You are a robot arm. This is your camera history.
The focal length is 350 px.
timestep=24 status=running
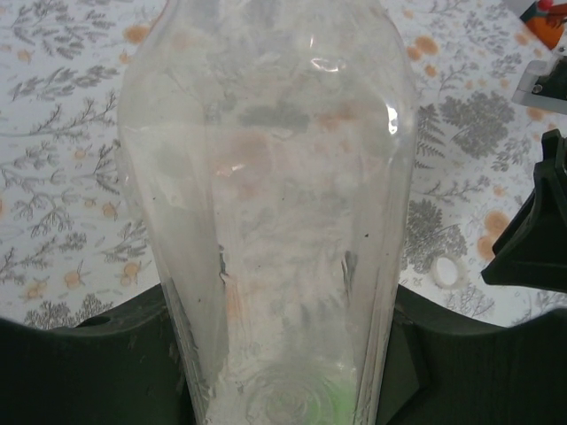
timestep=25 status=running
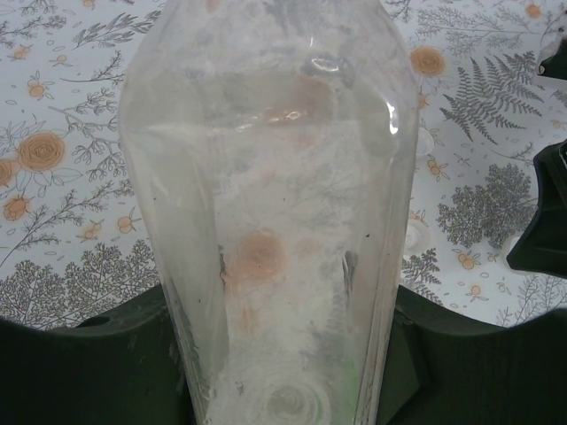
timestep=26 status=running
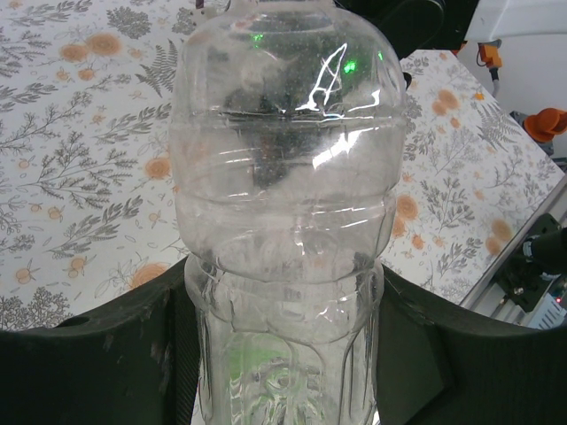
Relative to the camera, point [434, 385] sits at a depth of 7 centimeters.
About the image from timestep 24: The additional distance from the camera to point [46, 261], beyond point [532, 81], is 8 centimeters.
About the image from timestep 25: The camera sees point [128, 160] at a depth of 32 centimeters.
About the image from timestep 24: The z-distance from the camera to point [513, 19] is 64 centimeters.
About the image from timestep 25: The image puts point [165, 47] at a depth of 34 centimeters.
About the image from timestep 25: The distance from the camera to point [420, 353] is 6 centimeters.
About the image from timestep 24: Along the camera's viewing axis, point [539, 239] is 25 centimeters out.
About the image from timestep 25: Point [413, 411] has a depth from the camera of 7 centimeters.
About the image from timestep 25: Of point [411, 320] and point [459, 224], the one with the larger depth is point [459, 224].
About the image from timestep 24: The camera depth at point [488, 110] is 52 centimeters.
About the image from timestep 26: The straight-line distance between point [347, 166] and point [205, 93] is 4 centimeters.
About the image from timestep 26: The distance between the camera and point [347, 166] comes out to 9 centimeters.
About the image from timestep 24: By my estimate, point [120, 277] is 31 centimeters from the camera.
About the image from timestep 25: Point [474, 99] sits 38 centimeters from the camera.
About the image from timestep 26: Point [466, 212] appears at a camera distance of 55 centimeters.
